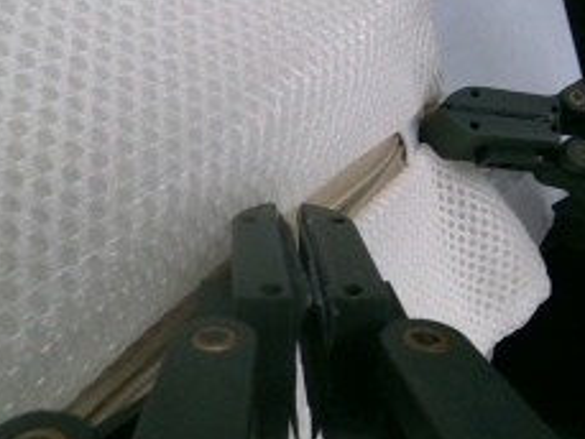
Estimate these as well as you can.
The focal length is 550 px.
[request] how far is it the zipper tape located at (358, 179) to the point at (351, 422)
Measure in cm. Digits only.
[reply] 9.8
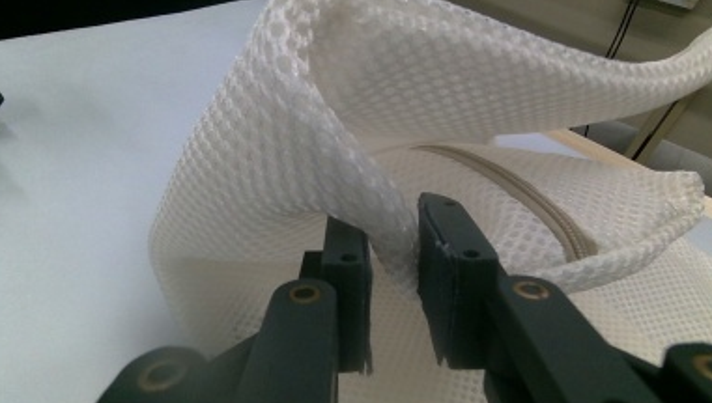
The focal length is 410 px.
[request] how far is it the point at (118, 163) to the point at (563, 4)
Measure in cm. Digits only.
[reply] 143.2
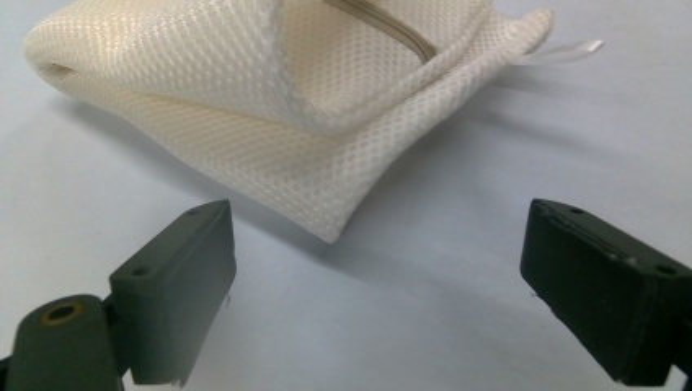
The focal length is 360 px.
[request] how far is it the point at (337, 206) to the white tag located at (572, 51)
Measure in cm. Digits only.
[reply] 17.0
